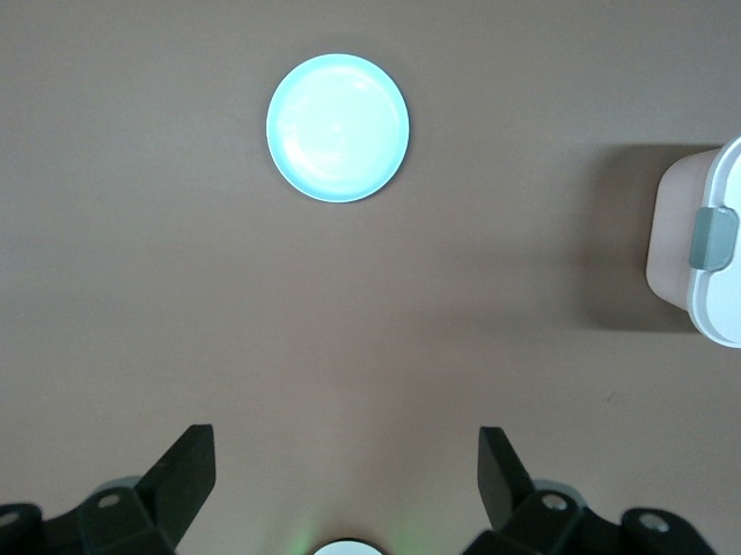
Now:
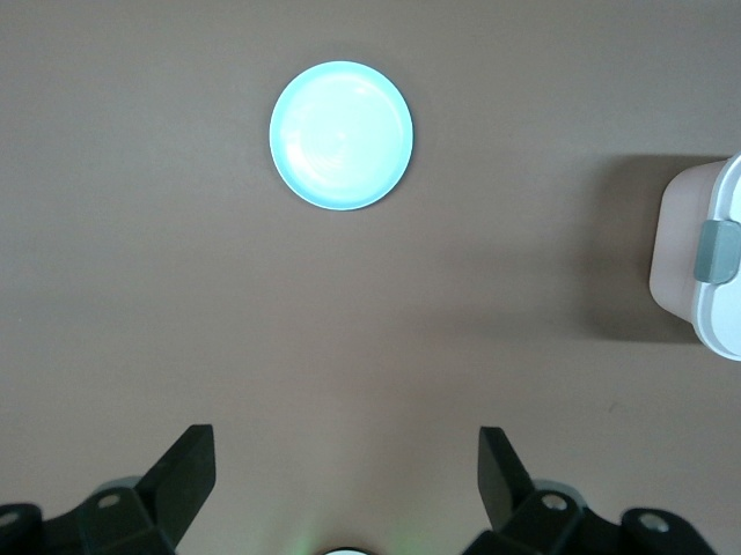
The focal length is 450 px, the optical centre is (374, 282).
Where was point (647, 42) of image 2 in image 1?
[642, 31]
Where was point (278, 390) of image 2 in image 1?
[278, 383]
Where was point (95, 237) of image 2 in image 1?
[94, 232]
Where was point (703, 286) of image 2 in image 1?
[698, 273]
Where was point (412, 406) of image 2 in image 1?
[411, 397]
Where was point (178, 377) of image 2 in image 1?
[179, 371]
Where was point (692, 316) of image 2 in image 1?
[688, 304]
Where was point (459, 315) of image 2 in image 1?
[457, 306]
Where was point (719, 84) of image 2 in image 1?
[714, 73]
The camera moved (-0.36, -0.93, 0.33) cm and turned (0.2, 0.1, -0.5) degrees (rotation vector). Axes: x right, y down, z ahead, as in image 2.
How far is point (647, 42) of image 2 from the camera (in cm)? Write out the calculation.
In image 1: (642, 31)
Lens distortion: small
Corrected for the turn = (642, 31) rotated by (-0.2, -0.1, 0.5) degrees = (643, 36)
Shift in y = 36 - 42 = -6 px, too small to triangulate
Depth ≈ 56.3 cm
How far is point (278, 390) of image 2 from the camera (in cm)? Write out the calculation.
In image 1: (278, 383)
Lens distortion: small
Corrected for the turn = (278, 383) rotated by (-0.2, -0.1, 0.5) degrees = (276, 384)
Shift in y = 384 - 390 = -6 px, too small to triangulate
Depth ≈ 66.5 cm
